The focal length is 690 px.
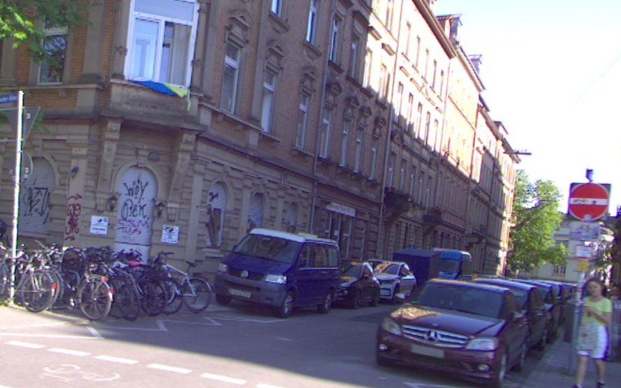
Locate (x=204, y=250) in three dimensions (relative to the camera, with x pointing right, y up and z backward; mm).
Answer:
(-3116, -1573, -20157)

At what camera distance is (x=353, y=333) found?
1490 cm

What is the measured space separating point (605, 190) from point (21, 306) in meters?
9.94

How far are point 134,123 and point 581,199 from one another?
1025 cm

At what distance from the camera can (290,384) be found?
8.14 meters

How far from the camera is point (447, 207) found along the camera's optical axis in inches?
2166

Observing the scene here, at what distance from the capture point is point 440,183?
52757 mm

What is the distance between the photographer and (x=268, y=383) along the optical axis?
8017 millimetres

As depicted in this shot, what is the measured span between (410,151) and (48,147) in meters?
27.5

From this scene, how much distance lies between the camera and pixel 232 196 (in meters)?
21.5

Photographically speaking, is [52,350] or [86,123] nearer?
[52,350]

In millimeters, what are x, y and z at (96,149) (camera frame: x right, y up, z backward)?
(-5697, 1182, -17950)

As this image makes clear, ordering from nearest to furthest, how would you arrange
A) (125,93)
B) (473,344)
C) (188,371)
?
(188,371)
(473,344)
(125,93)

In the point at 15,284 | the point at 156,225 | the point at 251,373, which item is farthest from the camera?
the point at 156,225

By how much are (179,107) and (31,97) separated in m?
4.71

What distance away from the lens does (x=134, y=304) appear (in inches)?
469

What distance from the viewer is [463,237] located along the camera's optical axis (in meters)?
62.7

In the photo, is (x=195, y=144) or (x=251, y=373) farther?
(x=195, y=144)

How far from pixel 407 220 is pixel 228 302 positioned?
27500 mm

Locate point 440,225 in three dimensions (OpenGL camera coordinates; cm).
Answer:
(852, -210, -4928)

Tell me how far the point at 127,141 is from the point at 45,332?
30.9 feet

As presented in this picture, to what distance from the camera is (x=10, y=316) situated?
10.5m
